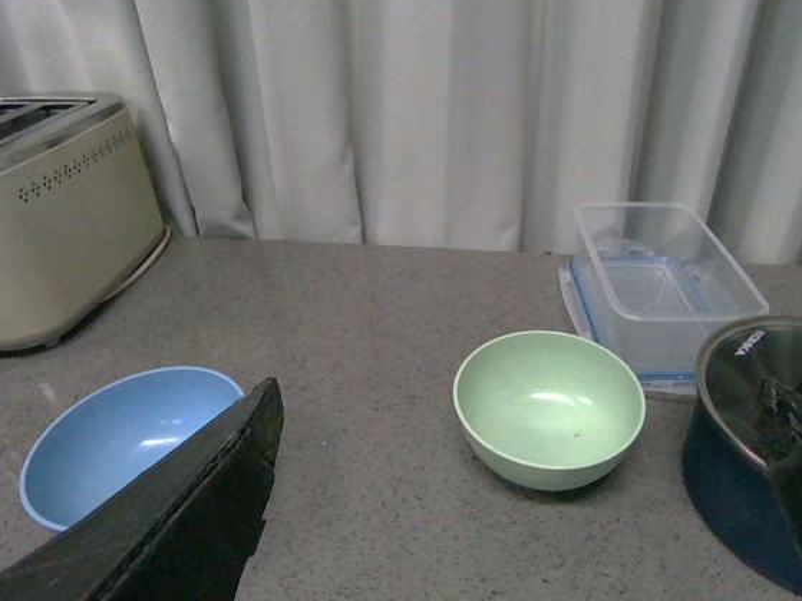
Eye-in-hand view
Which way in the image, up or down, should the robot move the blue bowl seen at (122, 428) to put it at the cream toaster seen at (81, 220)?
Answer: up
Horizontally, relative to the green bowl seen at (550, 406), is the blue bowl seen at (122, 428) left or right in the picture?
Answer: left
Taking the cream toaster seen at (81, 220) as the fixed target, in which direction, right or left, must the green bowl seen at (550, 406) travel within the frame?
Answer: left
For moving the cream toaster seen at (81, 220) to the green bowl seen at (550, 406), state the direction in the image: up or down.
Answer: down
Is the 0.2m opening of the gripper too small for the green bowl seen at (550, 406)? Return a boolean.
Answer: false
